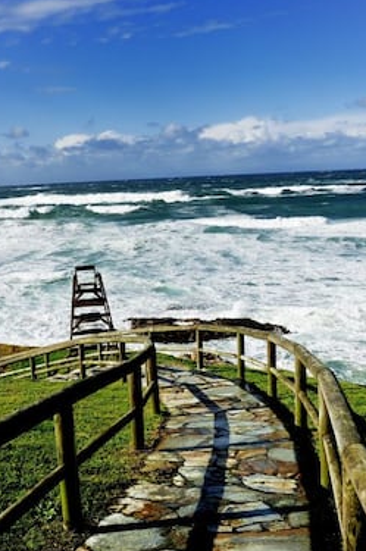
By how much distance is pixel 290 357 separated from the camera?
50.1 ft

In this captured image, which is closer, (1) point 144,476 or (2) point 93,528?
(2) point 93,528

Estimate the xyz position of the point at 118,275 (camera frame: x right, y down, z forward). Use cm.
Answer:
(-312, 1, 2966)

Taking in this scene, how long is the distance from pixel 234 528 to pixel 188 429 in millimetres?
2905

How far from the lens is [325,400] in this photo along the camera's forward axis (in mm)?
3737

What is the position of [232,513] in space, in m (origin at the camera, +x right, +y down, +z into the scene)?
(0.37, 1.74, 4.50)

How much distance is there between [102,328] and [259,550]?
580 inches

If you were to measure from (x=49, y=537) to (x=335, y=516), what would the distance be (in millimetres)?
2028

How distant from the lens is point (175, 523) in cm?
433

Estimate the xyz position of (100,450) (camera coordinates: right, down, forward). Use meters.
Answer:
(-0.85, 1.81, 6.29)

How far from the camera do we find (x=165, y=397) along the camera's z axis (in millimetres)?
9280

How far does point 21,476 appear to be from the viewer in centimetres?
557

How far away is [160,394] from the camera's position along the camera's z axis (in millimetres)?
9611

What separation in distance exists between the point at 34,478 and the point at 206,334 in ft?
45.5

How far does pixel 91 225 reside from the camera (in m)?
51.0

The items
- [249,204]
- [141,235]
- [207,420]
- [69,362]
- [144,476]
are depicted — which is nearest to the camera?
[144,476]

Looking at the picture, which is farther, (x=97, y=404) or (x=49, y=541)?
(x=97, y=404)

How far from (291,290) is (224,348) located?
749 centimetres

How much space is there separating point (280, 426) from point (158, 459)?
1722 mm

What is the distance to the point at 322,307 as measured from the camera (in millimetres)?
21302

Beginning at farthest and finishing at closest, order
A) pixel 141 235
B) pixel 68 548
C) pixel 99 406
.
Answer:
1. pixel 141 235
2. pixel 99 406
3. pixel 68 548

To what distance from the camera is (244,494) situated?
488 centimetres

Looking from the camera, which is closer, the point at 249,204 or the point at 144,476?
the point at 144,476
